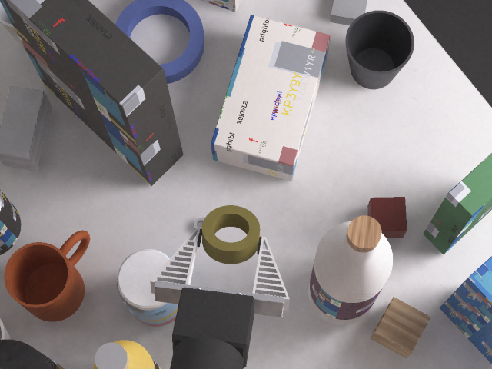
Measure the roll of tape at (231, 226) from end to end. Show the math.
Actual size: about 5.4 cm
Edge pixels: (231, 205), (231, 264)
Size in pixels = 264 - 205 = 59 px
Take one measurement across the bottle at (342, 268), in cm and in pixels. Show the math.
Actual size: about 7.2 cm
Edge pixels: (314, 262), (387, 278)
Size in pixels = sqrt((387 - 314)^2 + (278 - 262)^2) = 75 px
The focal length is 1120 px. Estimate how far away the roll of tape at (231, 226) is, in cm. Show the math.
Depth = focal length * actual size / size in pixels = 1120 * 5.4 / 59 = 102.5 cm
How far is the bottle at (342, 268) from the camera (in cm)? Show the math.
Depth = focal length * actual size / size in pixels = 1120 * 7.2 / 75 = 107.5 cm
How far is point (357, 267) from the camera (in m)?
1.050
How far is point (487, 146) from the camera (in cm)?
132.3
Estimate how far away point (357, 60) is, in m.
1.351
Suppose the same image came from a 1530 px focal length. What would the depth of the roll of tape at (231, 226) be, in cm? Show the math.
Depth = focal length * actual size / size in pixels = 1530 * 5.4 / 59 = 140.0 cm
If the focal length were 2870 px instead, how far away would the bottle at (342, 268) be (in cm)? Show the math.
Depth = focal length * actual size / size in pixels = 2870 * 7.2 / 75 = 275.5 cm
